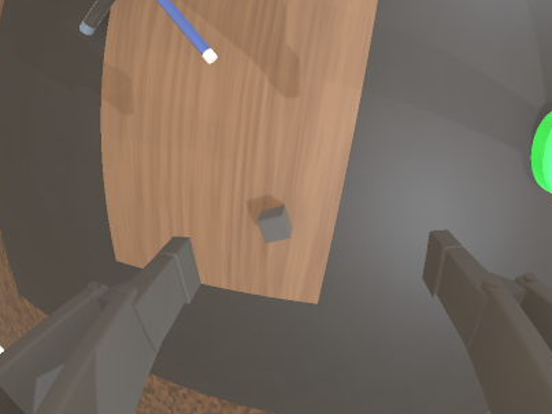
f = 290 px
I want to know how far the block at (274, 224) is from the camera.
about 9.1 in
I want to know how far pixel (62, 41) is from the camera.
about 8.5 in
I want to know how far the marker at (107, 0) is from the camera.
about 7.1 in
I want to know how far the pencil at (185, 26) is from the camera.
about 7.5 in
